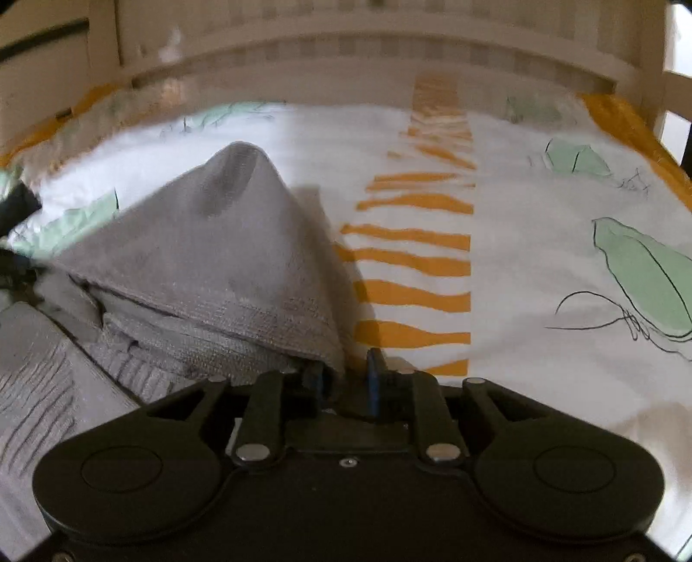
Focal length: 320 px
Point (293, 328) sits 13.0 cm from the camera.
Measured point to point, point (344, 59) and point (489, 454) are 91.5 cm apart.
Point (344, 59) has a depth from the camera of 71.1 cm.
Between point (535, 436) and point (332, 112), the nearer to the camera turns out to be point (535, 436).
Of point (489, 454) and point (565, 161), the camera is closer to point (489, 454).
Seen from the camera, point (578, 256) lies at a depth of 19.2 cm.
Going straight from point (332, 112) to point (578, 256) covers 42.6 cm.
